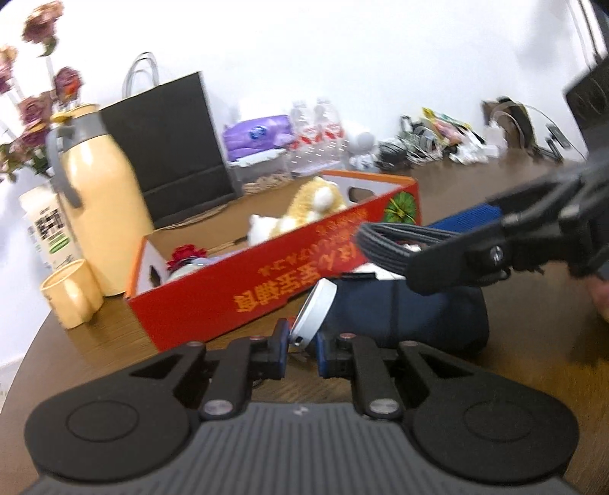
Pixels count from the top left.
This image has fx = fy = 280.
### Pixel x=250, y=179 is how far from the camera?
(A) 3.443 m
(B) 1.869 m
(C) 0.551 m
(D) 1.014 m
C

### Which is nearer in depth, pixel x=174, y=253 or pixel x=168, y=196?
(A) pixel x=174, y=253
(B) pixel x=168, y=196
A

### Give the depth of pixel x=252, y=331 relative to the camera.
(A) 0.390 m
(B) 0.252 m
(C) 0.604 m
B

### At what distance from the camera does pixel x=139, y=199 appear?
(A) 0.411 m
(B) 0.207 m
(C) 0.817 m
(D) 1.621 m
A

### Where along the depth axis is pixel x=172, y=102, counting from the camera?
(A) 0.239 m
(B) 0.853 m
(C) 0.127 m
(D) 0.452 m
D

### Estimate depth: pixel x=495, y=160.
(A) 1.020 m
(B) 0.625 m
B

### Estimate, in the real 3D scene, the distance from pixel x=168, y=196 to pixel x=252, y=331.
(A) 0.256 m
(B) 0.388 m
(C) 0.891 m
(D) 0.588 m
B

